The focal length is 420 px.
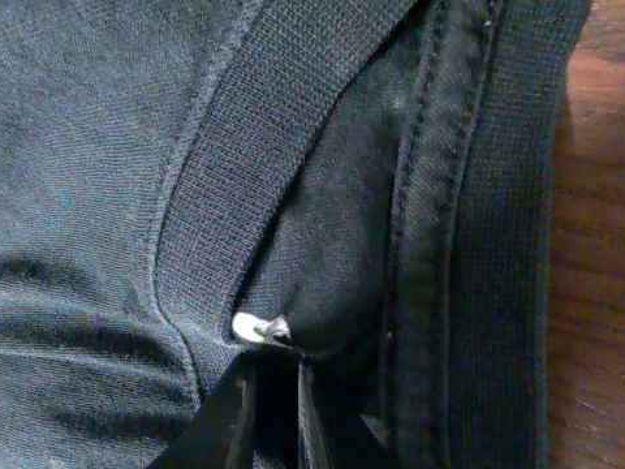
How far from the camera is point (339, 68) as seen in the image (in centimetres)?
8.1

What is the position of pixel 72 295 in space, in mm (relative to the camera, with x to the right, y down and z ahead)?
(-71, 18, 119)

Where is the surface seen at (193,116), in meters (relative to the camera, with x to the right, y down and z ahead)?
(-0.027, -0.026, 0.093)

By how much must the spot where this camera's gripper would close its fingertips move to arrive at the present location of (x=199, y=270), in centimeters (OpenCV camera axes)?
(-1.8, -2.6, 0.0)

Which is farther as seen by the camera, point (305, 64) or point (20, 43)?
point (20, 43)

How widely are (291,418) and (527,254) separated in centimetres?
5.9

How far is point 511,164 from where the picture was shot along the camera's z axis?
74mm

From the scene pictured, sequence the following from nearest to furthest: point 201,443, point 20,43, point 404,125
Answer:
point 201,443
point 404,125
point 20,43

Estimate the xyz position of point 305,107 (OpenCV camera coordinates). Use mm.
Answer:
(-2, -25, 85)

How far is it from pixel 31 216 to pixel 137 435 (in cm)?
7.3

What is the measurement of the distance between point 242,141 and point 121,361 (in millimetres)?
75

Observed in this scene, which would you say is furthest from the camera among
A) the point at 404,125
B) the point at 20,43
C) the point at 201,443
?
the point at 20,43

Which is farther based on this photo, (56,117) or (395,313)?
(56,117)

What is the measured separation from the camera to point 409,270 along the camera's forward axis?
8.2cm

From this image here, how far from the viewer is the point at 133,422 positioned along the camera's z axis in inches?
4.65

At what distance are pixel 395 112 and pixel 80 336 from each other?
110 millimetres

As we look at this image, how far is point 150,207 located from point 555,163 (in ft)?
0.278

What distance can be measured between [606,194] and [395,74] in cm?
4.0

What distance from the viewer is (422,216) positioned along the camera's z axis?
80mm

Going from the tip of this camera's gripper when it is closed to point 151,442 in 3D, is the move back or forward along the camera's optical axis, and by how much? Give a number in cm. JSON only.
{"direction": "forward", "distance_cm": 2.0}

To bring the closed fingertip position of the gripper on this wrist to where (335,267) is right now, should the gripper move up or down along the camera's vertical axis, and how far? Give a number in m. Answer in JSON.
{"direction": "up", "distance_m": 0.028}

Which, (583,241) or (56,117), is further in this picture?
(56,117)

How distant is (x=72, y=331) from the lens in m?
0.124

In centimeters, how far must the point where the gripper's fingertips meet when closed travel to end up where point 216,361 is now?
2.0

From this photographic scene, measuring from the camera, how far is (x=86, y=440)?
123 mm

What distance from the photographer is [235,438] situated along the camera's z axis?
60 mm

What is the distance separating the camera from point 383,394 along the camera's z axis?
8.6 cm
